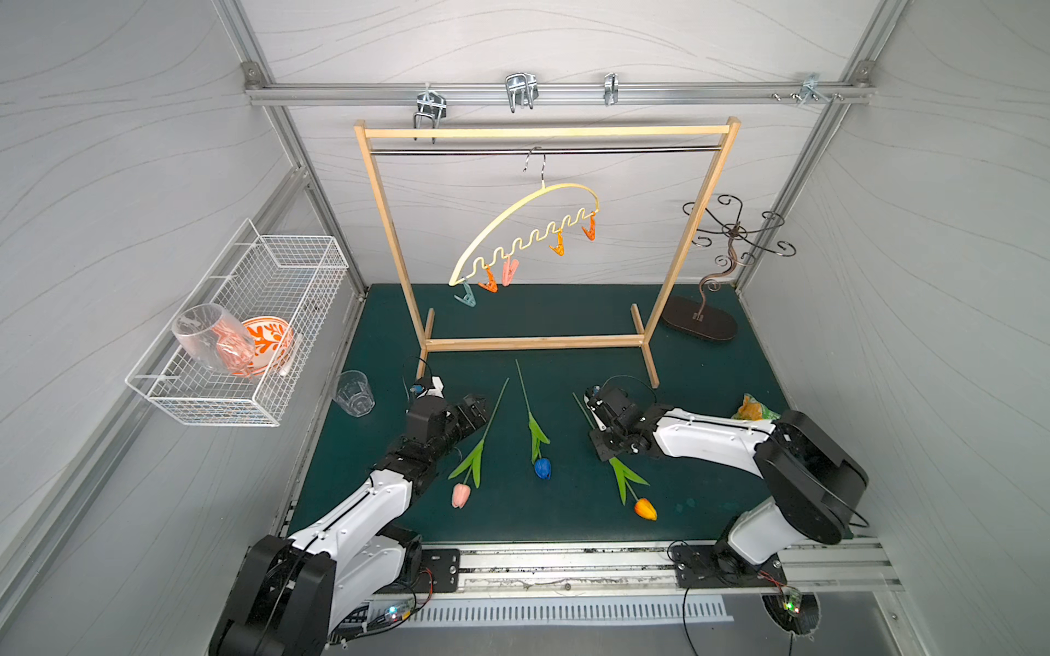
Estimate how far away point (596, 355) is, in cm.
107.7
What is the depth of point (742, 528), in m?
0.621
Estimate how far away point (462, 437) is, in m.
0.787
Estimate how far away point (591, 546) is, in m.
0.788
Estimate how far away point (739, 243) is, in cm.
91.3
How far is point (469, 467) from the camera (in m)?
0.869
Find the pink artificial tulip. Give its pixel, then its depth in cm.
(461, 493), 81.7 cm
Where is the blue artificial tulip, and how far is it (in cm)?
(543, 468), 85.3 cm
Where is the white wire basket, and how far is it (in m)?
(301, 278), 0.810 m
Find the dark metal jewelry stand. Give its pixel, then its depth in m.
(686, 315), 1.145 m
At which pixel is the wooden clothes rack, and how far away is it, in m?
(429, 342), 1.063 m
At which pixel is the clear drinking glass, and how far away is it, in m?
(353, 394), 0.982 m
